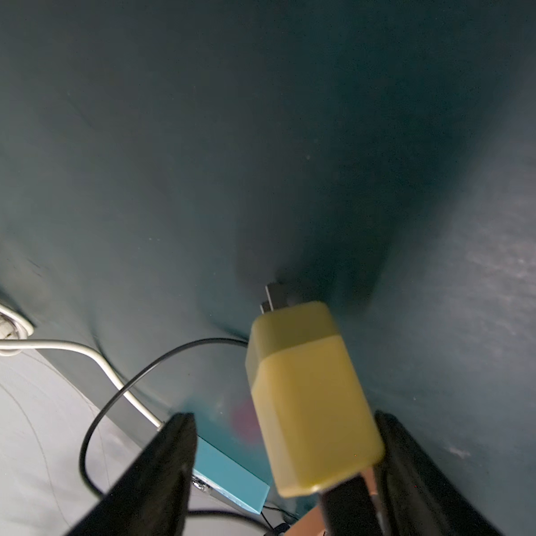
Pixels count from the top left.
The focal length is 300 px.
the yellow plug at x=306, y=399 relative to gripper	Right by 0.9 centimeters, then up by 2.1 centimeters, then back by 0.5 centimeters
